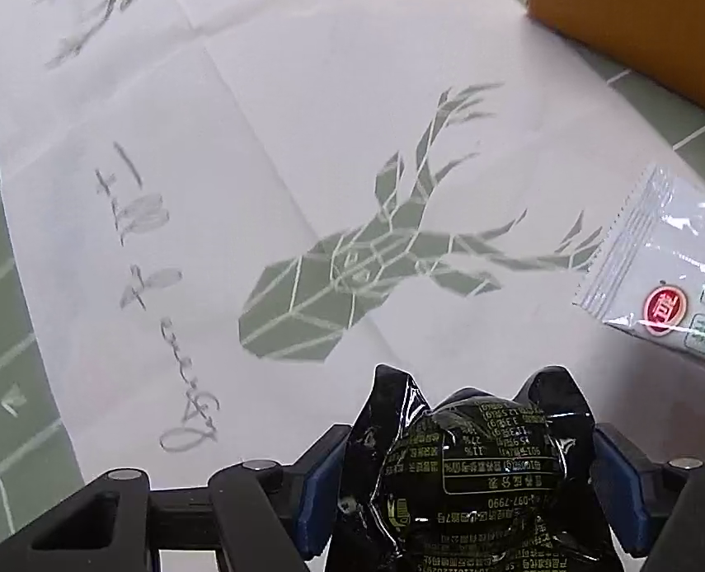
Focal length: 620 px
> How far back from the lens is the spot at (x=256, y=58)? Round it.
approx. 0.30 m
> Tell me the distance from the camera to the white deer-print runner seen at (x=245, y=71). Round it.
approx. 0.30 m
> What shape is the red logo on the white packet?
Roughly oval
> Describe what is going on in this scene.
A gripper is holding a shiny black wrapped packet with yellow printing over a white cloth decorated with a grey-green geometric deer head and handwritten-style lettering. A white packet with a red logo lies on the right, and part of an orange-brown object shows in the top right corner. A green surface with pale lines is visible beyond the edges of the cloth.
